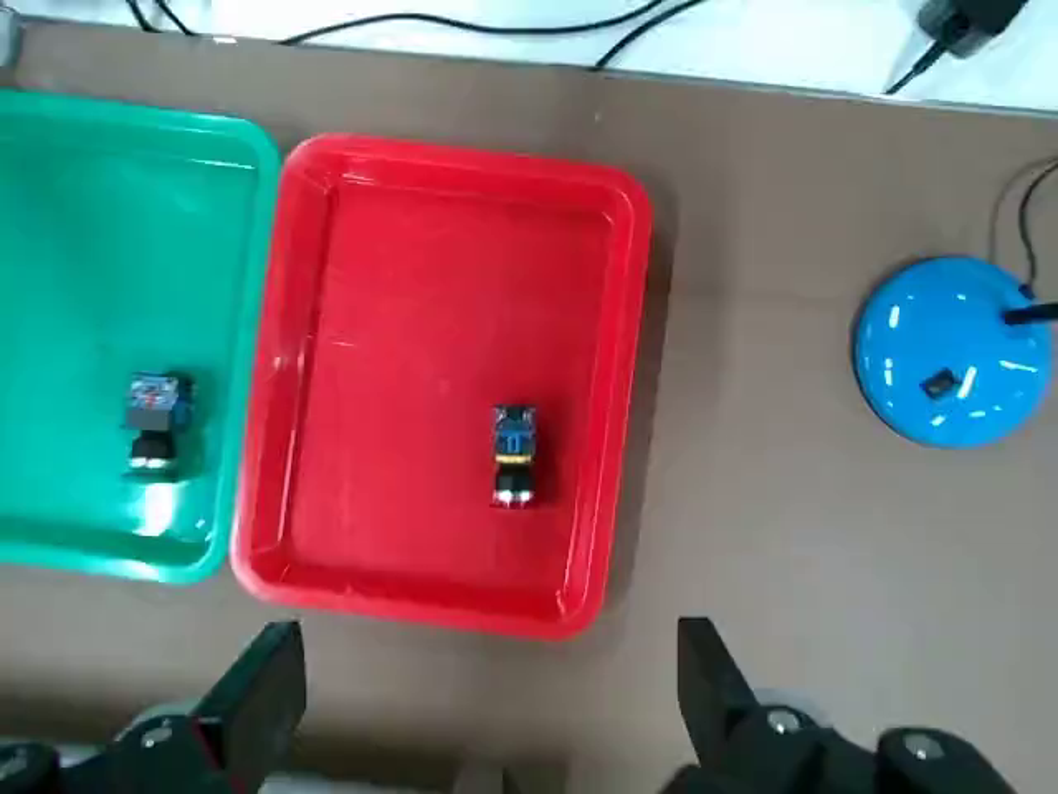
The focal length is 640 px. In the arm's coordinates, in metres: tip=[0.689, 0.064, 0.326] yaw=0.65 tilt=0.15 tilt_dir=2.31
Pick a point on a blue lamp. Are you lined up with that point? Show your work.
Blue lamp: pixel (949, 339)
Where the gripper would land: (526, 494)
Gap right in the image ≈ 0.300 m
Gap up in the image ≈ 0.106 m
Image right, in the arm's axes = (cos(yaw), sin(yaw)) = (cos(0.65), sin(0.65)) = (0.796, 0.605)
Image up, in the arm's axes = (-sin(yaw), cos(yaw)) = (-0.605, 0.796)
Move = gap right * image right + gap up * image up = 0.300 * (0.796, 0.605) + 0.106 * (-0.605, 0.796) = (0.175, 0.266) m
Goal = tip + move = (0.689, 0.064) + (0.175, 0.266) = (0.864, 0.330) m
Length of the move = sqrt(0.175^2 + 0.266^2) = 0.318 m
Lined up (within 0.02 m)? 0.318 >= 0.02, so no
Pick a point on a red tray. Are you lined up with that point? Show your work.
Red tray: pixel (450, 285)
Where the gripper would land: (526, 494)
Gap right in the image ≈ -0.056 m
Gap up in the image ≈ 0.152 m
Image right, in the arm's axes = (cos(yaw), sin(yaw)) = (cos(0.65), sin(0.65)) = (0.796, 0.605)
Image up, in the arm's axes = (-sin(yaw), cos(yaw)) = (-0.605, 0.796)
Move = gap right * image right + gap up * image up = -0.056 * (0.796, 0.605) + 0.152 * (-0.605, 0.796) = (-0.137, 0.087) m
Goal = tip + move = (0.689, 0.064) + (-0.137, 0.087) = (0.552, 0.151) m
Length of the move = sqrt((-0.137)^2 + 0.087^2) = 0.162 m
Lined up (within 0.02 m)? 0.162 >= 0.02, so no
